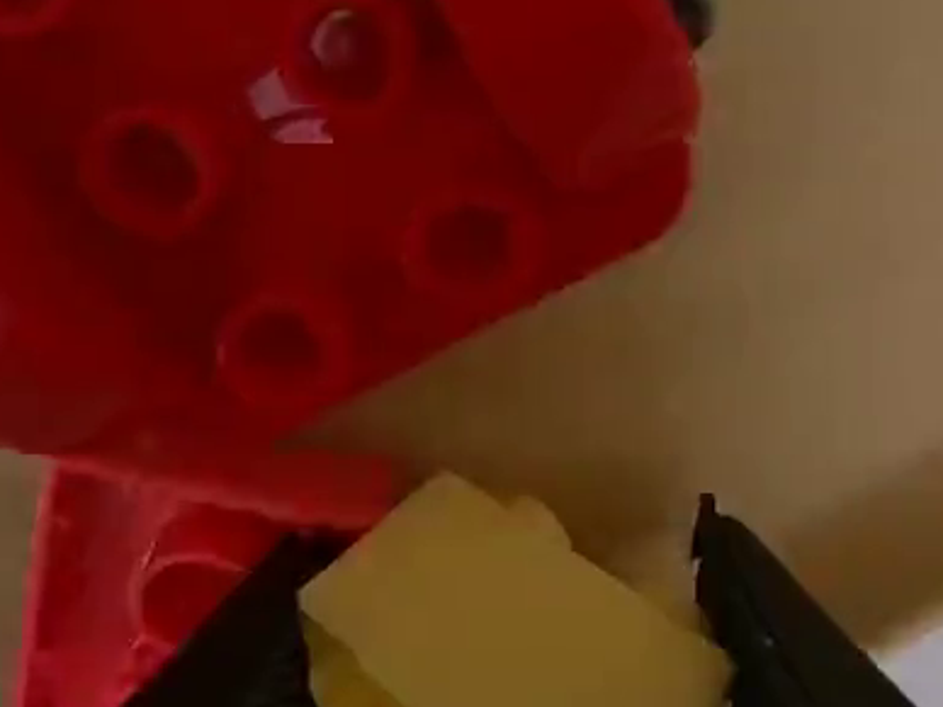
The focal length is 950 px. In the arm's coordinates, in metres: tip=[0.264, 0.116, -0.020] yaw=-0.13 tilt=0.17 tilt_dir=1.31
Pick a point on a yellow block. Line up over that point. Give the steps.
Yellow block: pixel (526, 645)
Where the gripper would land: (514, 574)
Offset right in the picture ≈ 0.001 m
Offset up in the picture ≈ 0.008 m (as if seen from straight overhead; perspective puts the point's pixel below the landing spot)
Picture right, in the arm's axes = (cos(yaw), sin(yaw)) = (cos(-0.13), sin(-0.13)) = (0.992, -0.130)
Picture up, in the arm's axes = (-sin(yaw), cos(yaw)) = (0.130, 0.992)
Move = offset right × picture right + offset up × picture up = 0.001 × (0.992, -0.130) + 0.008 × (0.130, 0.992) = (0.002, 0.008) m
New position = tip + move = (0.264, 0.116) + (0.002, 0.008) = (0.266, 0.124) m
Length of the move = √(0.002² + 0.008²) = 0.008 m
Lined up before moving (within 0.02 m)? 0.008 < 0.02, so yes
